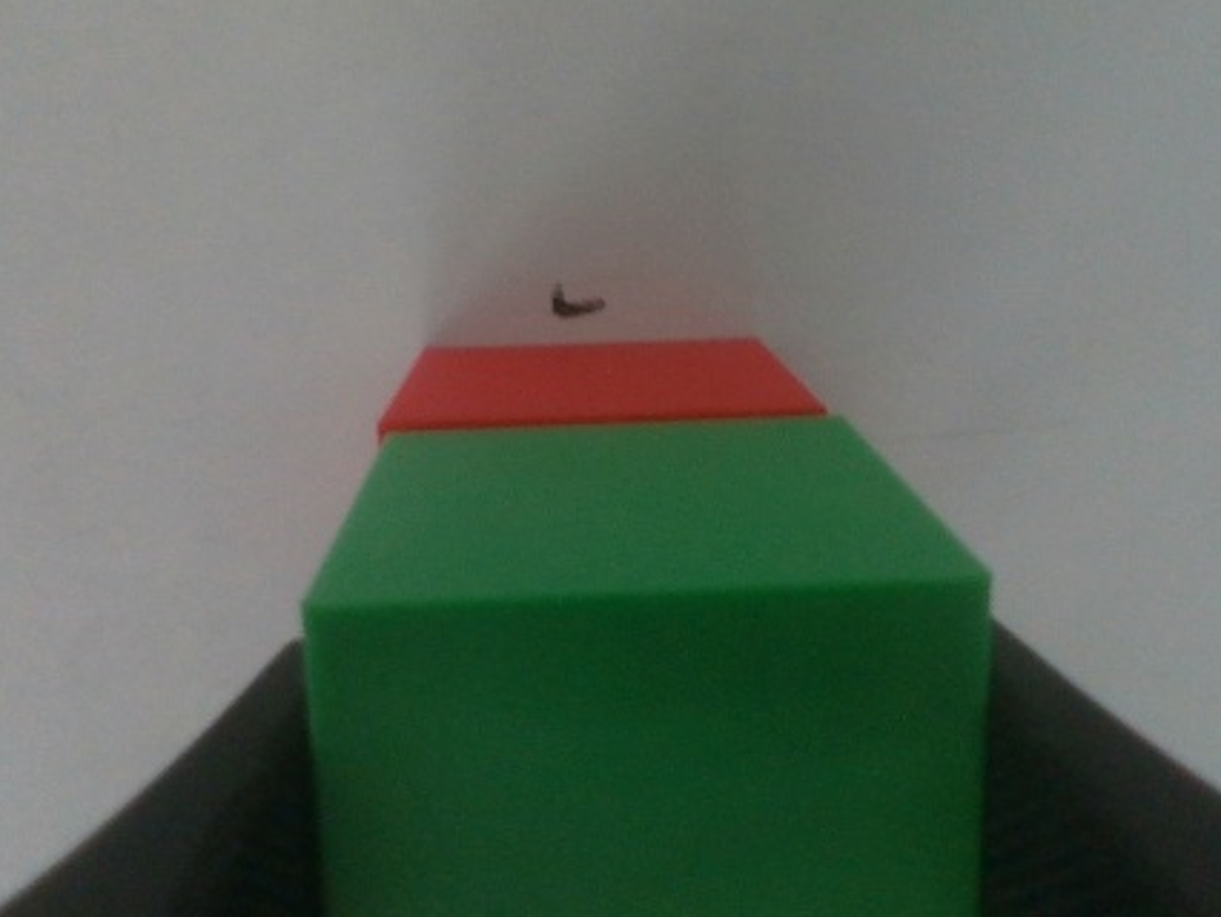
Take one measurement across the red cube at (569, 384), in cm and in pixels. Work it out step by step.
Actual span ~ 4.9 cm
Opposite edges: (397, 394), (792, 373)
Apparent span = sqrt((792 - 397)**2 + (394 - 373)**2) = 396 px
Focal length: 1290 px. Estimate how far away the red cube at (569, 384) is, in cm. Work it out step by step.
Distance = focal length * actual span / apparent span = 1290 * 4.9 / 396 = 16.0 cm
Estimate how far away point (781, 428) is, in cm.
13.4
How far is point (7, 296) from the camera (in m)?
0.174
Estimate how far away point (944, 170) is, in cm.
17.7
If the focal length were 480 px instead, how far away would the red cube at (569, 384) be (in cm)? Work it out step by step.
Distance = focal length * actual span / apparent span = 480 * 4.9 / 396 = 5.9 cm
